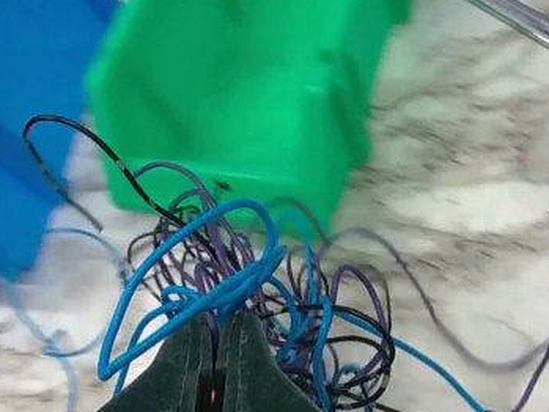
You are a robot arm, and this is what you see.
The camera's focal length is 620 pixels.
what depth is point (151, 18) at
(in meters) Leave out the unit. 0.315
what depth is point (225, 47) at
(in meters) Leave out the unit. 0.375
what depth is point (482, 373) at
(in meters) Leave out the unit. 0.249
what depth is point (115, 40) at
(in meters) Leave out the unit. 0.299
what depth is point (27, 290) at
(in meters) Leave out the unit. 0.350
